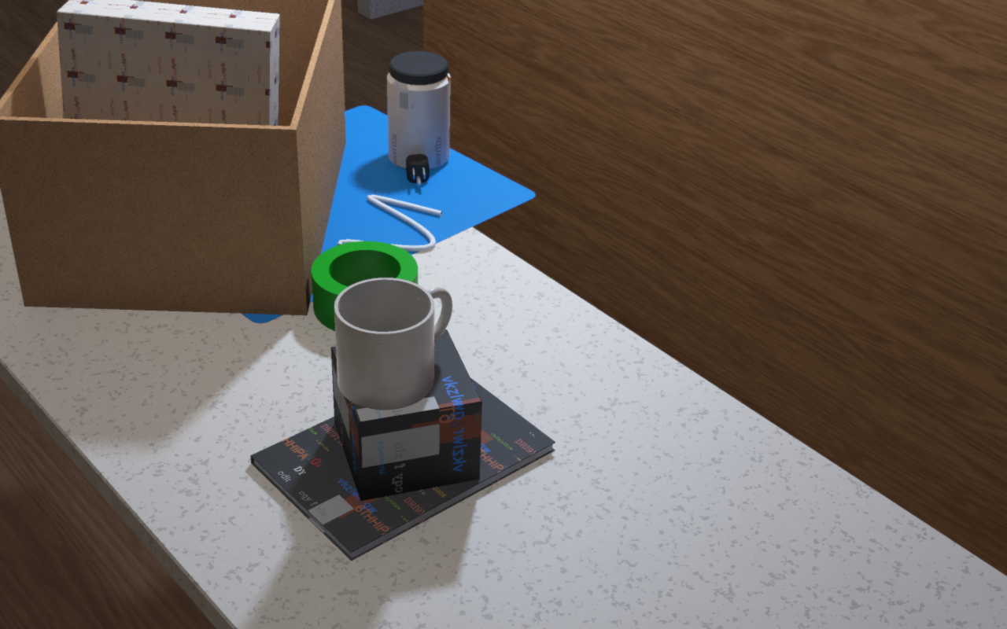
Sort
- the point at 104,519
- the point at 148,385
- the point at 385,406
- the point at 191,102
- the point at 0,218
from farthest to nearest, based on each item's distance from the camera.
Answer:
the point at 104,519 → the point at 0,218 → the point at 191,102 → the point at 148,385 → the point at 385,406

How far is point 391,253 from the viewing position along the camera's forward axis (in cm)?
144.8

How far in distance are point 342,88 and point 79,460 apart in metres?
0.65

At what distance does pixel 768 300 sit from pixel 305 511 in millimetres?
788

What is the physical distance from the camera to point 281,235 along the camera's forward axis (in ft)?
4.51

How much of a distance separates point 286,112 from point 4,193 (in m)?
0.46

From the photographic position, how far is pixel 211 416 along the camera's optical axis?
1286mm

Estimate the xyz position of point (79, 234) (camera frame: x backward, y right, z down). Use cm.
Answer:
(-137.5, -43.5, -8.2)

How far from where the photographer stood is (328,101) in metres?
1.56

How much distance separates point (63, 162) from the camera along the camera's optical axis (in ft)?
4.36

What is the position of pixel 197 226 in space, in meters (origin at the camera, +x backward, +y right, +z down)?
(-1.368, -0.312, -0.090)

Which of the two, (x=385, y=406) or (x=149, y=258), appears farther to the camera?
(x=149, y=258)

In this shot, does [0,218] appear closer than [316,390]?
No

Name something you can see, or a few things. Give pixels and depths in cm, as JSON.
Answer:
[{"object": "mug", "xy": [392, 355], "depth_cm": 111.3}, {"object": "plug", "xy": [417, 168], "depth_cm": 166.1}]

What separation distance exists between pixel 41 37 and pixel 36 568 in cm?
218.8

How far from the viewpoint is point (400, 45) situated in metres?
3.93

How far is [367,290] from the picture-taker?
1.17 m

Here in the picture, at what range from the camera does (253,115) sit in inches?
55.68
